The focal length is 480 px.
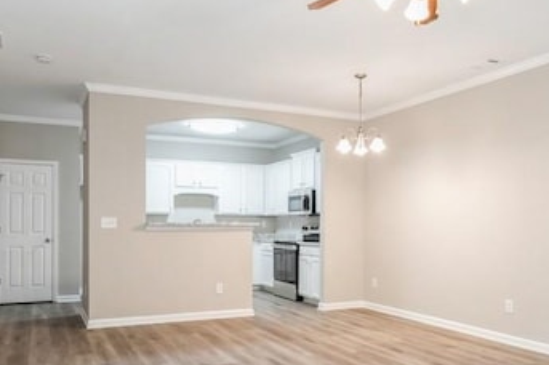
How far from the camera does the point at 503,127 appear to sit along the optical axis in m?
4.87

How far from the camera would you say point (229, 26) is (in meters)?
3.77

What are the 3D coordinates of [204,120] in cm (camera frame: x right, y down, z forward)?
(-94, -79, 636)

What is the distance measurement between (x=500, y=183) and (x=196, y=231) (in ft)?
10.9

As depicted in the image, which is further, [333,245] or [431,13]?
[333,245]

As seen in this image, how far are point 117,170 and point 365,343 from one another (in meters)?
3.21

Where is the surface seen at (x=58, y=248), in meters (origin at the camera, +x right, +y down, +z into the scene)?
(-3.21, 0.99, 6.90)

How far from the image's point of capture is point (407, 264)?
584cm

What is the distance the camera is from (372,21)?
3735 mm

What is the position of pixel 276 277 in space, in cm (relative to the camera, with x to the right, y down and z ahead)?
(2, 158, 775)

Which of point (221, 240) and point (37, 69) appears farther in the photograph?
point (221, 240)

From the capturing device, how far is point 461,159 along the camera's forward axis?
5281 millimetres

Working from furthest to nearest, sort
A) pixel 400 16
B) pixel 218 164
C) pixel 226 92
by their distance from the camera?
pixel 218 164
pixel 226 92
pixel 400 16

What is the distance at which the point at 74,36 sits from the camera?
12.8 ft

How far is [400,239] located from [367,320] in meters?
1.10

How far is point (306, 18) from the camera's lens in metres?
3.66

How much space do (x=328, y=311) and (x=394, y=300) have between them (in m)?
0.85

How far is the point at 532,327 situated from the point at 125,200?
14.0ft

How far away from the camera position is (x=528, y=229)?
452cm

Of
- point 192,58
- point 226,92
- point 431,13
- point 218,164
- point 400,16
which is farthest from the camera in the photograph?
point 218,164

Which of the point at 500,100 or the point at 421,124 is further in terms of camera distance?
the point at 421,124

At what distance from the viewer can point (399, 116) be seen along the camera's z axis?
6197mm

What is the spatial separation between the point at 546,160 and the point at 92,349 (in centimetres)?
445
